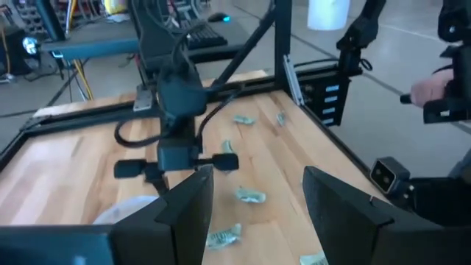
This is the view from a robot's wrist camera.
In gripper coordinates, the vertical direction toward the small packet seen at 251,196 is down.
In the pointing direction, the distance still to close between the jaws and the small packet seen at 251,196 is 9.9 in.
